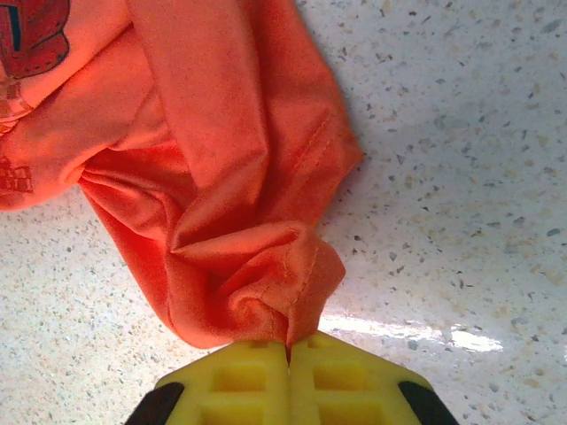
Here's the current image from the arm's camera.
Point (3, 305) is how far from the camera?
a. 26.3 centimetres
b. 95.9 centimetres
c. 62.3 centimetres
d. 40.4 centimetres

a.

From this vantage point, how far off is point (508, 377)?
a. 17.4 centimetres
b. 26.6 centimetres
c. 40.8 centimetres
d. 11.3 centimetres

d.

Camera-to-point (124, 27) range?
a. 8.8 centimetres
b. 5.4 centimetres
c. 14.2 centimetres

c.

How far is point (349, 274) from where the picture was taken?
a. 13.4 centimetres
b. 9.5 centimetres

a.

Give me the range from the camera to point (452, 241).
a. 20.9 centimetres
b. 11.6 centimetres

b.

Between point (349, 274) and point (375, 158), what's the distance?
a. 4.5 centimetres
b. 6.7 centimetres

a.

